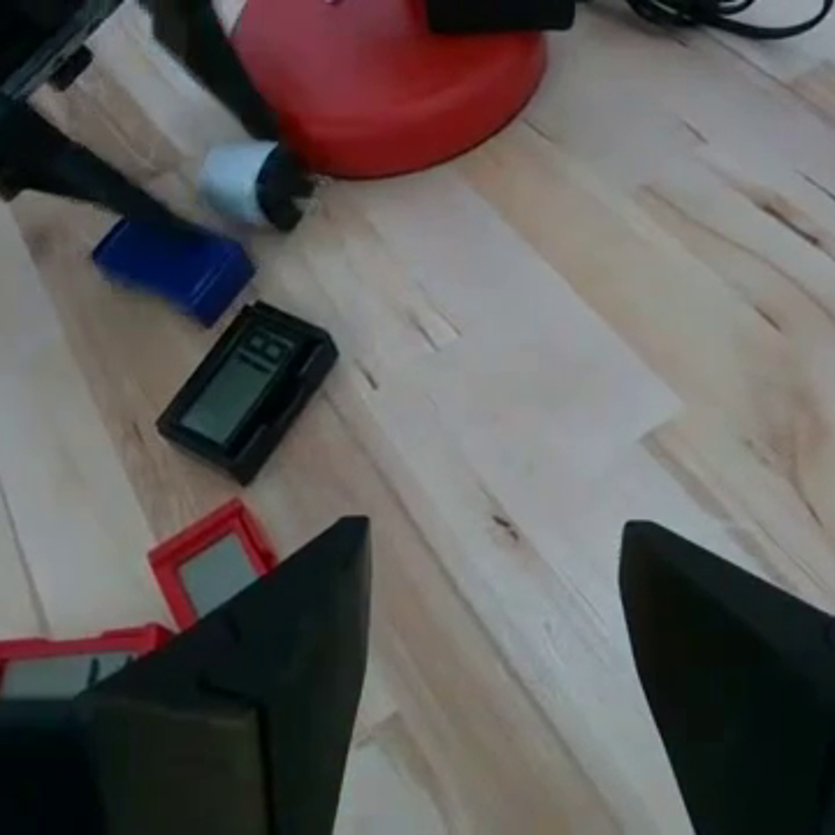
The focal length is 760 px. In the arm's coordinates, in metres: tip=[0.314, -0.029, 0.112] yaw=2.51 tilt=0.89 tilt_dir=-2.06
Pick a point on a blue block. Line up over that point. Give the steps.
Blue block: pixel (186, 265)
Where the gripper would land: (541, 701)
Error right in the picture ≈ -0.125 m
Error up in the picture ≈ 0.164 m
Picture right, in the arm's axes = (cos(yaw), sin(yaw)) = (cos(2.51), sin(2.51)) = (-0.807, 0.590)
Picture up, in the arm's axes = (-sin(yaw), cos(yaw)) = (-0.590, -0.807)
Move = error right × picture right + error up × picture up = -0.125 × (-0.807, 0.590) + 0.164 × (-0.590, -0.807) = (0.004, -0.206) m
Goal = tip + move = (0.314, -0.029) + (0.004, -0.206) = (0.318, -0.235) m
Length of the move = √(0.004² + (-0.206)²) = 0.206 m
Lined up before moving (within 0.02 m)? 0.206 ≥ 0.02, so no
